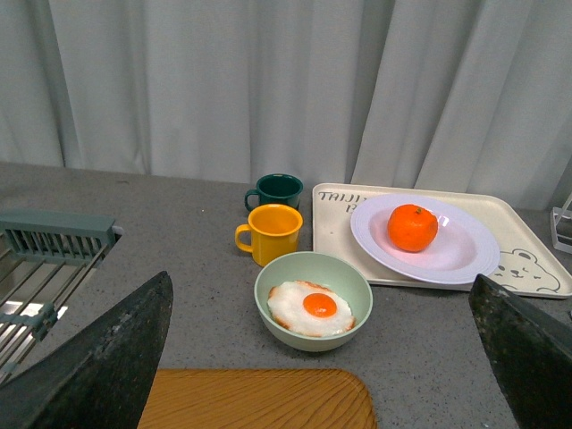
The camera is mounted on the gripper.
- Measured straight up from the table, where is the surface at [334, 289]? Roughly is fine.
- about 3 centimetres
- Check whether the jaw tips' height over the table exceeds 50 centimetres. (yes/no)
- no
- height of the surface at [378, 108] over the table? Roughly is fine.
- about 18 centimetres
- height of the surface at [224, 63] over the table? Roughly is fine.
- about 24 centimetres
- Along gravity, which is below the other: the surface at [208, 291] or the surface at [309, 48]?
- the surface at [208, 291]
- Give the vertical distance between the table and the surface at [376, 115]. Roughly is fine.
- about 17 centimetres
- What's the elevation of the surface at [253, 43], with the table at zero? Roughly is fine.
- about 27 centimetres
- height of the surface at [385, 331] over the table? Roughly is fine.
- about 0 centimetres
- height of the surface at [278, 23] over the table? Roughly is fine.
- about 30 centimetres
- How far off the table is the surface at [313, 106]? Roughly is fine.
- about 18 centimetres
